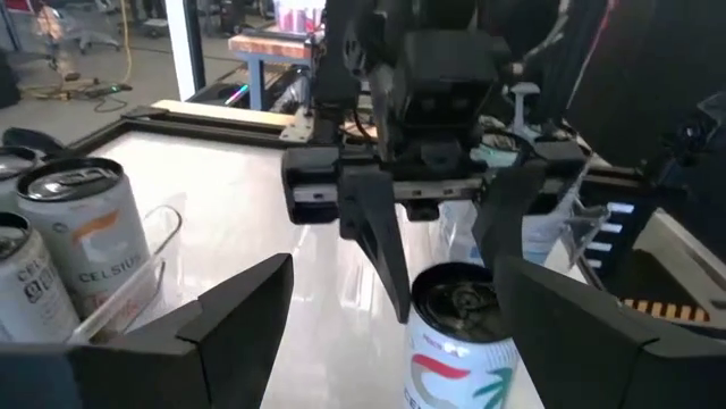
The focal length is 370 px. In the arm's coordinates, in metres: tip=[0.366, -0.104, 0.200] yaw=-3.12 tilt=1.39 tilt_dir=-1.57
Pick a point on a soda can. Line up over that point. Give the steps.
Soda can: at (39, 318)
Going straight down, the gripper lands: below the image
Error right in the image ≈ -0.168 m
Error up in the image ≈ 0.045 m
Image right, in the arm's axes = (cos(yaw), sin(yaw)) = (cos(-3.12), sin(-3.12)) = (-1.000, -0.022)
Image up, in the arm's axes = (-sin(yaw), cos(yaw)) = (0.022, -1.000)
Move = error right * image right + error up * image up = -0.168 * (-1.000, -0.022) + 0.045 * (0.022, -1.000) = (0.169, -0.041) m
Target = tip + move = (0.366, -0.104) + (0.169, -0.041) = (0.535, -0.145) m
Length of the move = sqrt(0.169^2 + (-0.041)^2) = 0.174 m
Lined up to begin with (within 0.02 m)? 0.174 >= 0.02, so no
